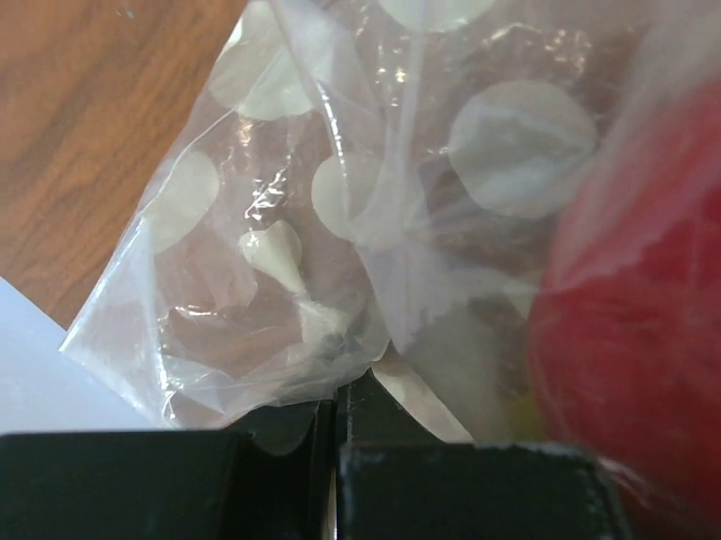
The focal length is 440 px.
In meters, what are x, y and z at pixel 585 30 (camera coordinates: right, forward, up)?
(0.038, 0.077, 0.043)

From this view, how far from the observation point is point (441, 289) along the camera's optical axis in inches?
4.34

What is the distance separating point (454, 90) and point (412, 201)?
26mm

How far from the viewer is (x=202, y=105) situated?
116 mm

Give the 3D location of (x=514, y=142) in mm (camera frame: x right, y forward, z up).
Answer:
(30, 89, 27)

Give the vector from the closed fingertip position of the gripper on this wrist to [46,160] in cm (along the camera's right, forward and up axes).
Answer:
(-10.9, 1.0, 6.6)

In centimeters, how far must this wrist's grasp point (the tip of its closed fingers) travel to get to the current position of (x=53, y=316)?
20.0

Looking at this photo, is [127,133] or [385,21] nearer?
[385,21]

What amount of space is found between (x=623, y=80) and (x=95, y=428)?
1.113 ft

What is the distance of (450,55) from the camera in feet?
0.280

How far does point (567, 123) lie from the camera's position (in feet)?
0.276

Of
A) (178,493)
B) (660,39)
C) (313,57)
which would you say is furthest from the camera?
(313,57)

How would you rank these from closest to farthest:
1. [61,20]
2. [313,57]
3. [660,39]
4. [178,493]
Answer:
[178,493]
[660,39]
[313,57]
[61,20]

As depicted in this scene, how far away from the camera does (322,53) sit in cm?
9.5

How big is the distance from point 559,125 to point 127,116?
0.119 metres

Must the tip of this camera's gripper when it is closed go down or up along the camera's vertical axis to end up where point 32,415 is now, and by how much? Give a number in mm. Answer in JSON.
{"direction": "down", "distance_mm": 63}

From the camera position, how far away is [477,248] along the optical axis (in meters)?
0.103

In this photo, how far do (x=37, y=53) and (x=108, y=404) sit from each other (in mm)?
242

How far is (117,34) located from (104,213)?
0.075 metres

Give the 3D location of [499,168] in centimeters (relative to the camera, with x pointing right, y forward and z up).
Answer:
(2.8, 9.2, 2.2)

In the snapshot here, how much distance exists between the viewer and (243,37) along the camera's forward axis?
0.100m

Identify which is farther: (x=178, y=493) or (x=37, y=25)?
(x=37, y=25)

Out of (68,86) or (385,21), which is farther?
(68,86)

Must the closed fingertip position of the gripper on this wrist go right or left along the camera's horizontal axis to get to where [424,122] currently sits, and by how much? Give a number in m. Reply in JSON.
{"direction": "right", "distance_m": 0.020}

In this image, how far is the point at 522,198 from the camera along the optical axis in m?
0.094

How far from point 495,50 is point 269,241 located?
0.252 ft

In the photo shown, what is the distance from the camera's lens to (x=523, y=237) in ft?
0.320
